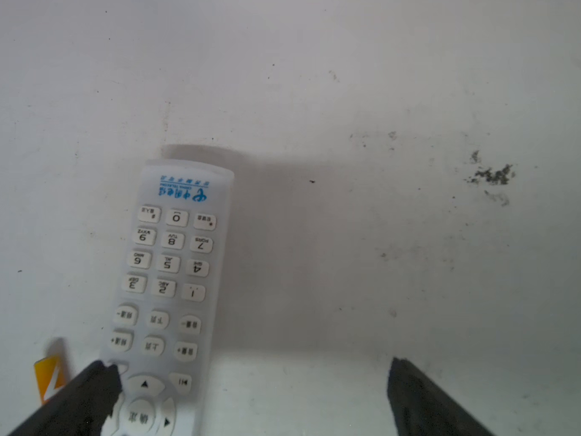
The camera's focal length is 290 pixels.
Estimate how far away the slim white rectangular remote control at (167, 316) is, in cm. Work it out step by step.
Actual size ≈ 4.7 cm
Edge pixels: (113, 309), (212, 323)
Size in pixels = √((212 − 113)² + (323 − 309)²) = 100 px
Depth = focal length × actual size / size in pixels = 290 × 4.7 / 100 = 13.6 cm
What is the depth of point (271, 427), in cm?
13.8
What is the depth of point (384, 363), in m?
0.146
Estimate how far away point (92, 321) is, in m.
0.151
